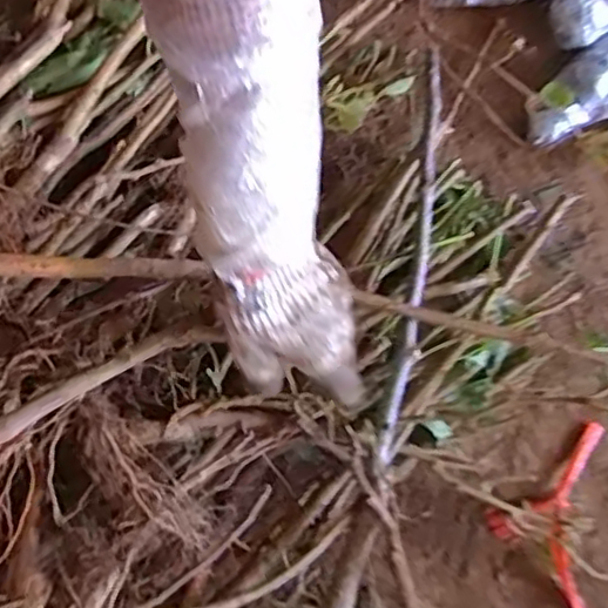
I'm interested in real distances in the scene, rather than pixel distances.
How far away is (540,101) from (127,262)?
15.48 inches

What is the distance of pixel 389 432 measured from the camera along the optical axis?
0.56 metres

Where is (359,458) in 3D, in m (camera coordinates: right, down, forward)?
(0.039, 0.111, 0.564)

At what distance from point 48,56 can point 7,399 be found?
0.911 ft

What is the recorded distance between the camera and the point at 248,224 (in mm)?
358

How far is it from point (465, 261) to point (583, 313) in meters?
0.11

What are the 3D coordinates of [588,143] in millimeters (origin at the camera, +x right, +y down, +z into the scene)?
(259, -149, 696)

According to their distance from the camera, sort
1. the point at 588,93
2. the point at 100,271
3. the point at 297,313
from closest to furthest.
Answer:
the point at 297,313 < the point at 100,271 < the point at 588,93

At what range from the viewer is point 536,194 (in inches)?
27.76

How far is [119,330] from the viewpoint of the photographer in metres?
0.58

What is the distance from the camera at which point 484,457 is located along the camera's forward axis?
67.2 centimetres

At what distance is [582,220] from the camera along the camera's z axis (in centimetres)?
70.3

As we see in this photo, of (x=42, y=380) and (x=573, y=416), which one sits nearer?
(x=42, y=380)

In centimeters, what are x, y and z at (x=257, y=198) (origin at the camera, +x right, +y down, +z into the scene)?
(-2.2, -5.0, 34.4)

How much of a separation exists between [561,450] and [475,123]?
30.0cm

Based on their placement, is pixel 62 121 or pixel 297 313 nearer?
pixel 297 313

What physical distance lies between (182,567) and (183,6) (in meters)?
0.44

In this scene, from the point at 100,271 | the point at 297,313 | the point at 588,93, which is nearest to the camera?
the point at 297,313

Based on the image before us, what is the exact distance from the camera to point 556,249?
2.291 feet

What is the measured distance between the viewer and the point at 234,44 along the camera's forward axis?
0.27 meters

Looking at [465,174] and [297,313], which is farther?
[465,174]

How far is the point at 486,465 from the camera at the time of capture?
672 mm

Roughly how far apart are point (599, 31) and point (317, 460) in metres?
0.46
